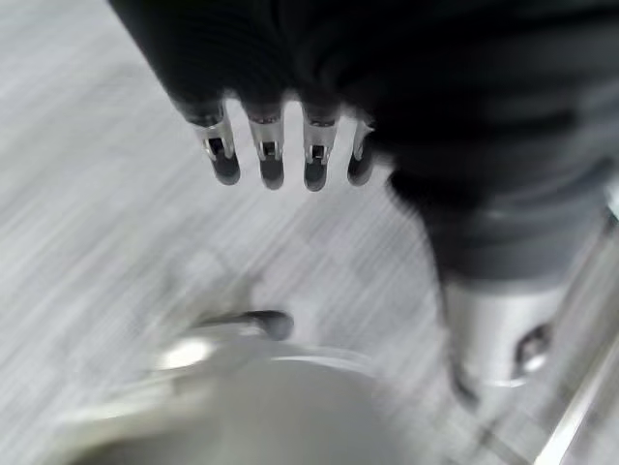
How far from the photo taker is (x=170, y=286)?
57.5cm

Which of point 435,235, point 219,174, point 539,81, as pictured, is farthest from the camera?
point 219,174

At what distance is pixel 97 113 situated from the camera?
0.580 meters

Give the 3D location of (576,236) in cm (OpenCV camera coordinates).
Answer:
(7.9, -0.4, 9.1)

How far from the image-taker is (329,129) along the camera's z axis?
157mm

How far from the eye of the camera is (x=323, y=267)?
0.633 m

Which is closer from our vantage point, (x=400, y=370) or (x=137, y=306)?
(x=137, y=306)

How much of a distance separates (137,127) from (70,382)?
19.07 inches

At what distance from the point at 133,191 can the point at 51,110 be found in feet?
0.702

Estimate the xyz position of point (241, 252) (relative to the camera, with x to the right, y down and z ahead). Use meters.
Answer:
(-0.150, 0.006, 0.606)

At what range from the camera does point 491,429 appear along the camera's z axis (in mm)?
683

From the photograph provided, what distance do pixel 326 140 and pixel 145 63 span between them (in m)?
0.648

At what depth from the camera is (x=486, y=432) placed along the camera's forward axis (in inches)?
26.76

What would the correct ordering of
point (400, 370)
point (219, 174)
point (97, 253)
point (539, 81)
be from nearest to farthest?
point (539, 81)
point (219, 174)
point (97, 253)
point (400, 370)

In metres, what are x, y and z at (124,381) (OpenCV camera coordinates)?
(-0.346, 0.238, 0.544)

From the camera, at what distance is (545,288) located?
0.355 ft

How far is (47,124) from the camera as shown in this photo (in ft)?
1.844

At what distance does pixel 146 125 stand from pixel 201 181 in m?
0.151

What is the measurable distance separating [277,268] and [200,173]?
0.245 metres

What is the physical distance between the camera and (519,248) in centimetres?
8.8

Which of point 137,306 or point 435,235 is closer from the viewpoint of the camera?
point 435,235

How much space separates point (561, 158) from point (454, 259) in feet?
0.145

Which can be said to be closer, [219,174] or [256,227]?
[219,174]
